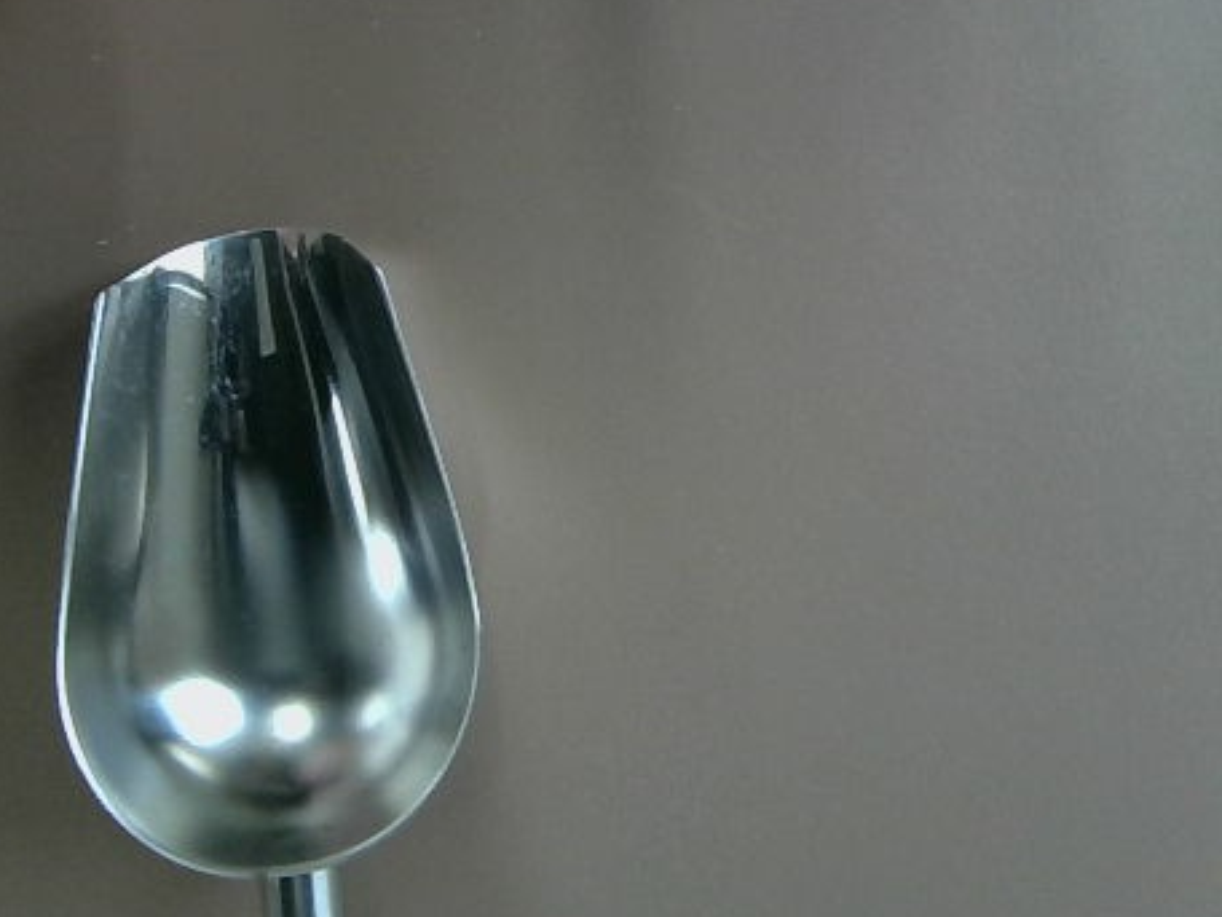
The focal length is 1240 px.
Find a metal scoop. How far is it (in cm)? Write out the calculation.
Position in the image: (263, 553)
Endpoints: (253, 874), (296, 234)
Size in pixels = sqrt((296 - 253)^2 + (874 - 234)^2) = 641 px
Actual size: about 14.7 cm
Distance = focal length * actual size / size in pixels = 1240 * 14.7 / 641 = 28.4 cm
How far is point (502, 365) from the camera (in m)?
0.32
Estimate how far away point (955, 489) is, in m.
0.32
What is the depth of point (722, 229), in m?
0.32
